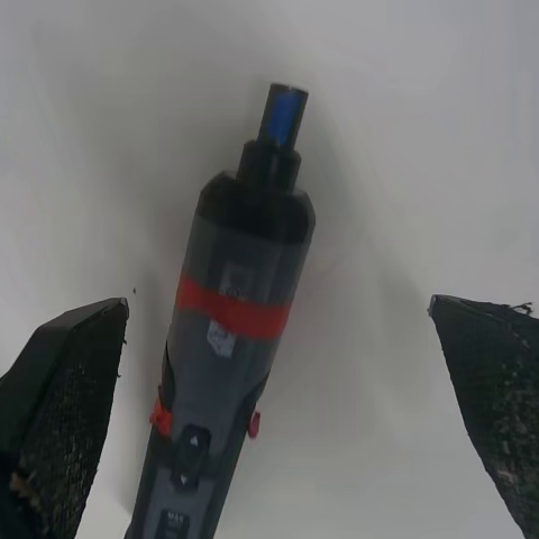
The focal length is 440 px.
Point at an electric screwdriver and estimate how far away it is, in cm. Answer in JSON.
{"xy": [252, 227], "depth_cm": 10.6}
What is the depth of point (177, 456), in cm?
13.6
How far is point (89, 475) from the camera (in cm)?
7.8
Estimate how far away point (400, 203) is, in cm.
12.7
